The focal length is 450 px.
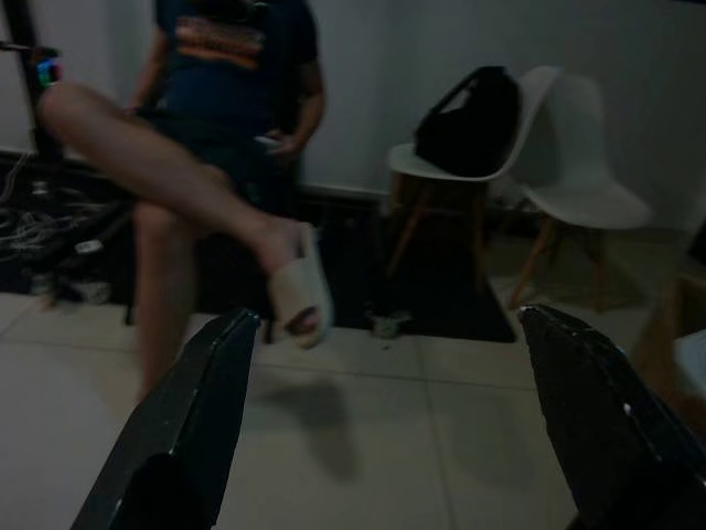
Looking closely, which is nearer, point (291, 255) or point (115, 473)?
point (115, 473)

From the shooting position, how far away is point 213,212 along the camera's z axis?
32.21 inches

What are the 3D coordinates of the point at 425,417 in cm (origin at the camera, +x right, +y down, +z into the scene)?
(16.2, 37.7, 108.1)

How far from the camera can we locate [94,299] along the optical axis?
4.029 feet

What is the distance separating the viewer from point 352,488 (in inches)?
35.50

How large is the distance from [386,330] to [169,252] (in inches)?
26.41

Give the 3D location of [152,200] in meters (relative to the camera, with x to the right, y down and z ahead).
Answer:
(-0.370, -0.109, 0.810)

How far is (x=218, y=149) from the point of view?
999 millimetres

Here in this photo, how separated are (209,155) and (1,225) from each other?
3.195ft

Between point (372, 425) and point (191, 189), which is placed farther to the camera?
point (372, 425)

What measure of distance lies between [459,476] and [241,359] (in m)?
1.00

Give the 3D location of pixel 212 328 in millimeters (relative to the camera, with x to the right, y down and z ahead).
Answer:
(-30, 14, 93)

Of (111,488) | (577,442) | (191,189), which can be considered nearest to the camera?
(111,488)

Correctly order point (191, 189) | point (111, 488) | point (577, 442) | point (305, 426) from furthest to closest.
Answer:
point (305, 426), point (191, 189), point (577, 442), point (111, 488)

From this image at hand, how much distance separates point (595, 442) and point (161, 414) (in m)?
0.07

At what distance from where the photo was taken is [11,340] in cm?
109.0

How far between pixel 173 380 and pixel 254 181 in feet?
3.27

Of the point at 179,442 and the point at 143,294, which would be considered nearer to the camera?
the point at 179,442

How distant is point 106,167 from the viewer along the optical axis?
0.79 meters

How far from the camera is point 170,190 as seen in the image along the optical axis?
0.80 metres

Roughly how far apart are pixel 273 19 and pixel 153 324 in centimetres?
73.4

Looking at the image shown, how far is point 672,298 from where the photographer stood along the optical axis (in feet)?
2.24

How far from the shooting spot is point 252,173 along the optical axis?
102.8 centimetres
